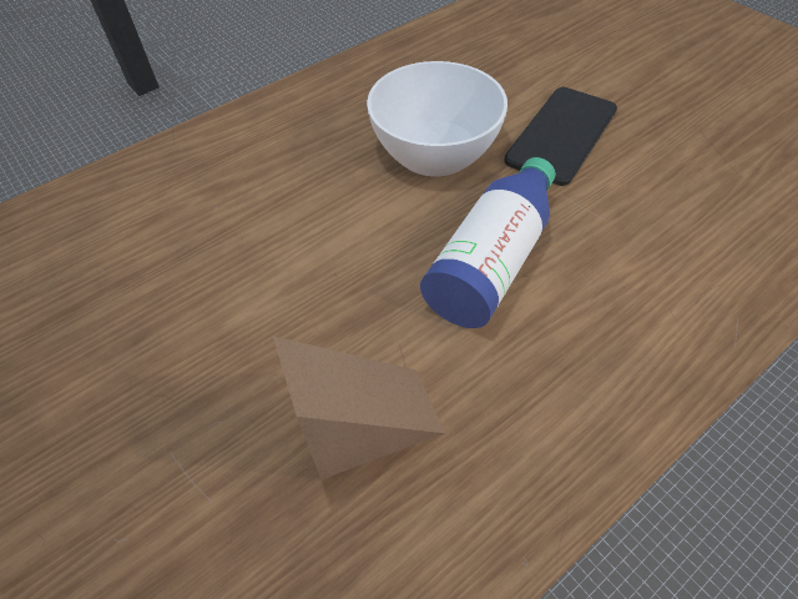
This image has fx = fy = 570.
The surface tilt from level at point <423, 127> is 2 degrees.
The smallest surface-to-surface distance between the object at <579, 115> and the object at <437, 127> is 2.1 cm.
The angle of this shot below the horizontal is 54 degrees.
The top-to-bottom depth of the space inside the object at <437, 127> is 5.2 cm.
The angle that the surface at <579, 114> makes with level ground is 0 degrees.
